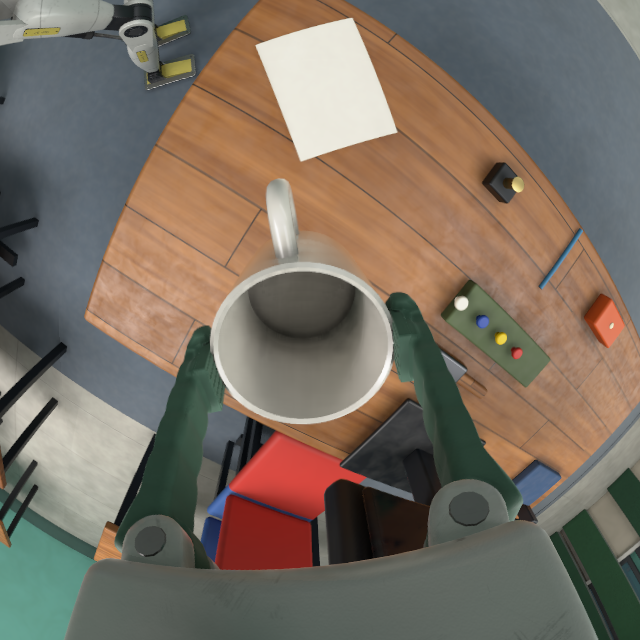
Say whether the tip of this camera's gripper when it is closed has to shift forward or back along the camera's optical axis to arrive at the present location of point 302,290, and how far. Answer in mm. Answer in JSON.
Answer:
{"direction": "forward", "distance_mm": 61}

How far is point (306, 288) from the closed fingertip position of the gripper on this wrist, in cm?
6.9

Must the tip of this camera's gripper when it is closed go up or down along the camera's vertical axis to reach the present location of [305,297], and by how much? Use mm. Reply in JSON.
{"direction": "up", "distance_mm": 26}

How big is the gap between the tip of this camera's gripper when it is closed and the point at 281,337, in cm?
7.4

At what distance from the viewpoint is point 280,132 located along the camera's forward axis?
0.505 m

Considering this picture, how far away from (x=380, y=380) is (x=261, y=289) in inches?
4.49

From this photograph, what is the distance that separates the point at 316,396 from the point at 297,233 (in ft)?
0.329

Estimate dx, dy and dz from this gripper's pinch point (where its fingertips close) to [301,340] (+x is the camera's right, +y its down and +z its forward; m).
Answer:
(-0.005, 0.006, 0.074)

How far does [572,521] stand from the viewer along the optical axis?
8.898ft

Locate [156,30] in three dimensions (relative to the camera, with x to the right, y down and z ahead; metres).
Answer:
(-0.643, -1.138, 0.836)

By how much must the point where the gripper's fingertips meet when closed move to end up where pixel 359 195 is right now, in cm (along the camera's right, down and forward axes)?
(7.9, -23.0, 38.2)

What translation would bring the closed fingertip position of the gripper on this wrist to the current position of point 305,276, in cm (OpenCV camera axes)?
(-0.2, -4.0, 5.7)

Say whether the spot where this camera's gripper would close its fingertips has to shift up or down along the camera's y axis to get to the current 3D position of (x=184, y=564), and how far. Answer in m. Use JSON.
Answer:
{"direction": "down", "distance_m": 0.047}

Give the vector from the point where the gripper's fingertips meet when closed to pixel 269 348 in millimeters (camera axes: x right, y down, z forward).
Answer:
(-26, 10, 49)

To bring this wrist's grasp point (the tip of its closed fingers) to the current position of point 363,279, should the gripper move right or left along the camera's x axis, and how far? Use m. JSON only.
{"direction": "right", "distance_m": 0.028}

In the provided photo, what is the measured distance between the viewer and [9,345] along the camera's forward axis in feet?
4.735

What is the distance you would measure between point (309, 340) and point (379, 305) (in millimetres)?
111

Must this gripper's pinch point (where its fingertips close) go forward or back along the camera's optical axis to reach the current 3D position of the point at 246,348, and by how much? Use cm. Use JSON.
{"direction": "forward", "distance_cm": 2.4}

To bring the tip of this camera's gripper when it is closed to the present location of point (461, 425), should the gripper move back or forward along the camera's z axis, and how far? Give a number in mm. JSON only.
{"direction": "back", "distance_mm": 89}

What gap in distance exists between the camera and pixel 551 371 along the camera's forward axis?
75.1cm
